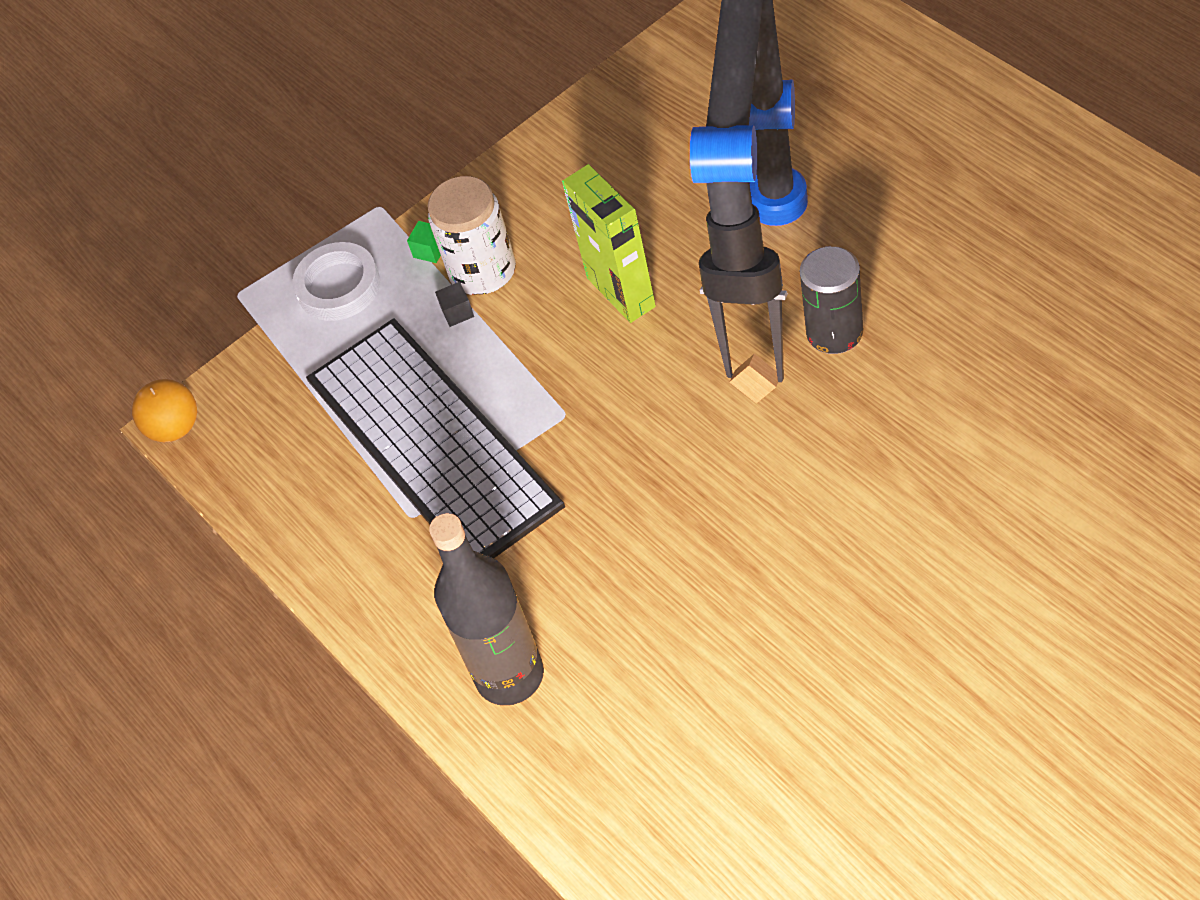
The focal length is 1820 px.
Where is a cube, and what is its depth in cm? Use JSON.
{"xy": [423, 243], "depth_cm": 224.9}
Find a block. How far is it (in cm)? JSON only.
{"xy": [755, 378], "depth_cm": 197.5}
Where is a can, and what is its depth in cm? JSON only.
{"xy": [832, 299], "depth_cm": 201.2}
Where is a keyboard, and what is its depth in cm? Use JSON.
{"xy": [434, 440], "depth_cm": 210.4}
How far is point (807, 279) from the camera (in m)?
2.012
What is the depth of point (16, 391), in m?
3.410
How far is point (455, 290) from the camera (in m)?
2.199
